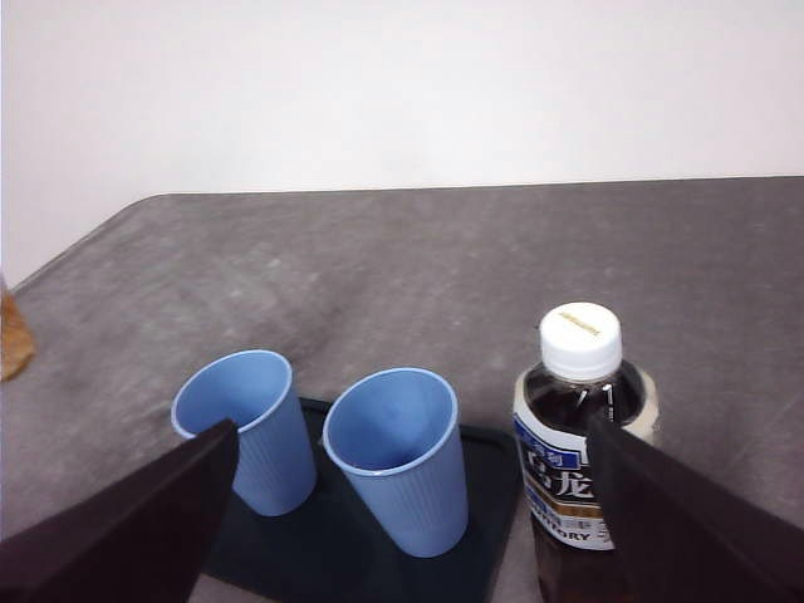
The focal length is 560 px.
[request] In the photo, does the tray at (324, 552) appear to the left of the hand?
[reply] yes
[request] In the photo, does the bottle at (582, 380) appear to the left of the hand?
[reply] no
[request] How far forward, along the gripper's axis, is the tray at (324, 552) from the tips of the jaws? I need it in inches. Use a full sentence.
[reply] Ignoring sideways offset, the tray at (324, 552) is ahead of the fingertips along the tool axis by 7.9 inches.
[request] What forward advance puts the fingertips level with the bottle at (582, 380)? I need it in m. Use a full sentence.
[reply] The bottle at (582, 380) lies ahead of the gripper tips, along the gripper axis, by 0.092 meters.
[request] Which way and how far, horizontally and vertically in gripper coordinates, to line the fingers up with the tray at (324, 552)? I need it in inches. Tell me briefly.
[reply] You'd move 2.4 inches to the left and 9.2 inches down.
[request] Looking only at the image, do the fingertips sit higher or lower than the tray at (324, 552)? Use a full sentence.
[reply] In the image, the fingertips appear higher than the tray at (324, 552).
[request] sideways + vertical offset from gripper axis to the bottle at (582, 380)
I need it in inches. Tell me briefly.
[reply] Go 2.6 inches to the right and 1.5 inches down.
